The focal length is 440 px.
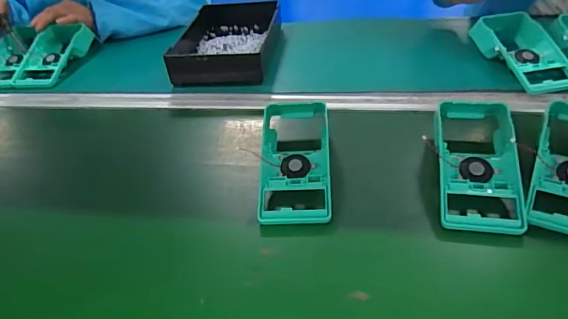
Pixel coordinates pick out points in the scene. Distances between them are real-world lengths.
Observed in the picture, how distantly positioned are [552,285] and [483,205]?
10.6 centimetres

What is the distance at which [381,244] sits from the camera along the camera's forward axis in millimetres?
465

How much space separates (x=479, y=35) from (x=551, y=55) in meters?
0.107

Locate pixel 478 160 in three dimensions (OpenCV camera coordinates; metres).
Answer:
(0.217, 0.002, 0.486)

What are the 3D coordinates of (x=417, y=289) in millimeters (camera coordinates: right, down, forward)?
(140, 137, 460)

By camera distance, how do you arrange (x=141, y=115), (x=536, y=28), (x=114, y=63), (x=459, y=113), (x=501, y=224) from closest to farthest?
(x=501, y=224)
(x=459, y=113)
(x=536, y=28)
(x=114, y=63)
(x=141, y=115)

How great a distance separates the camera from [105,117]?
1.511m

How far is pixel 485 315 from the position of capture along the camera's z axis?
46.0cm

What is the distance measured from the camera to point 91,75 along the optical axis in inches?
32.95

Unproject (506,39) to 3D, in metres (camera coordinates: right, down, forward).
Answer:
(0.373, -0.201, 0.732)

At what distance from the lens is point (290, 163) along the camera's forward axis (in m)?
0.518

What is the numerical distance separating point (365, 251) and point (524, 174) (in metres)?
0.186

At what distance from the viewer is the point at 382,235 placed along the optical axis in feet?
1.534

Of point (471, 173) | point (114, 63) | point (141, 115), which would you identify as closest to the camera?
point (471, 173)

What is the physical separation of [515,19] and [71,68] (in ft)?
2.593

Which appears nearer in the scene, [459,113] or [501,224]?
[501,224]

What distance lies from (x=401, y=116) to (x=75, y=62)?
2.027ft

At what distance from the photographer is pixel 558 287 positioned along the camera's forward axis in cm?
45.4

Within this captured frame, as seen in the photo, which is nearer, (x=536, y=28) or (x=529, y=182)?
(x=529, y=182)

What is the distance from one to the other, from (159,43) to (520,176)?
75.1cm

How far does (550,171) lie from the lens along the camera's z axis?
467 mm

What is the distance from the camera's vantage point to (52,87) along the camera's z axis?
30.42 inches

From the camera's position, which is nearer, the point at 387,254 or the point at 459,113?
the point at 387,254
